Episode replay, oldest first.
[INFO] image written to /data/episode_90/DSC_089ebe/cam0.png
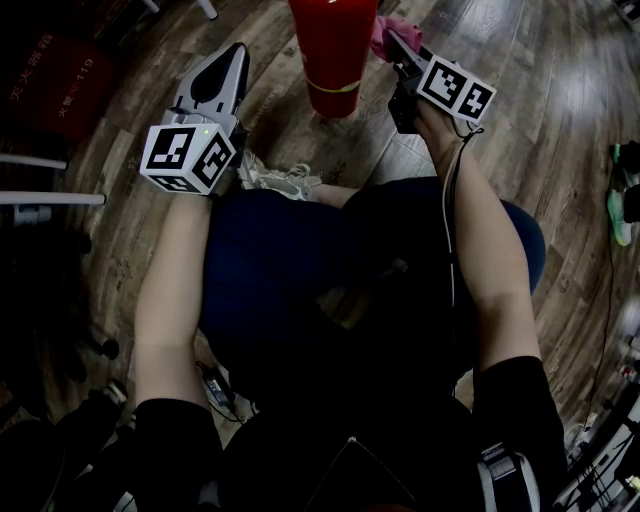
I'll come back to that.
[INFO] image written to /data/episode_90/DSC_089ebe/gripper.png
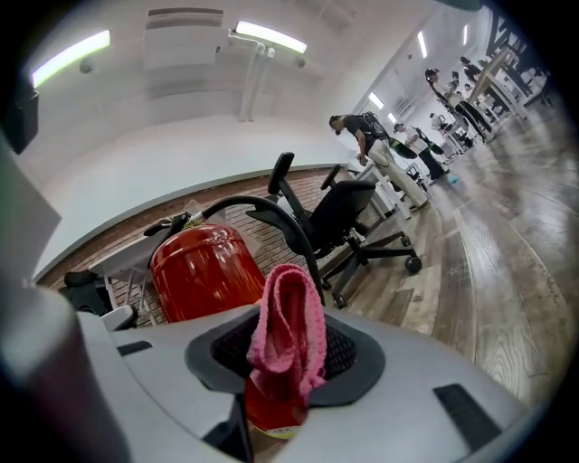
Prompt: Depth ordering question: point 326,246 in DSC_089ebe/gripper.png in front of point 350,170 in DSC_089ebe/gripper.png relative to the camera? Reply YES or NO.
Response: YES.

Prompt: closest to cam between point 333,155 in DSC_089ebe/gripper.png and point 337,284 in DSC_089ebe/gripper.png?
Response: Point 337,284 in DSC_089ebe/gripper.png.

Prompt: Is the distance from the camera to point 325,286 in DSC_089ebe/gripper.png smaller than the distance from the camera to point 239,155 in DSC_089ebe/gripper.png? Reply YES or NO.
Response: YES.

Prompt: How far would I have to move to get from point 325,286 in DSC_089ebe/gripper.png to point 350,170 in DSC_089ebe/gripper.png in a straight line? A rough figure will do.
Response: 238 cm.

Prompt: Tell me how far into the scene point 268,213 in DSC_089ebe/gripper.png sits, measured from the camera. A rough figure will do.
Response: 104 cm.

